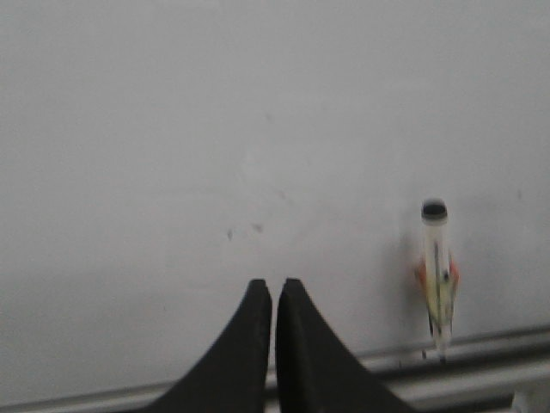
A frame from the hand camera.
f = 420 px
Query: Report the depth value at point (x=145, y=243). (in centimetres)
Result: It's 24.4 centimetres away.
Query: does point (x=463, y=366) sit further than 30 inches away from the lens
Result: no
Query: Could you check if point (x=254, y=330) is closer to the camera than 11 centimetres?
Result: yes
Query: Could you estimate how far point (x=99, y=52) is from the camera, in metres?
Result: It's roughly 0.201 metres from the lens.
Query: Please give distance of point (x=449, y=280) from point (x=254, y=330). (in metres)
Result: 0.219 metres
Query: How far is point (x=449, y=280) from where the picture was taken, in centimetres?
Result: 26.9 centimetres.
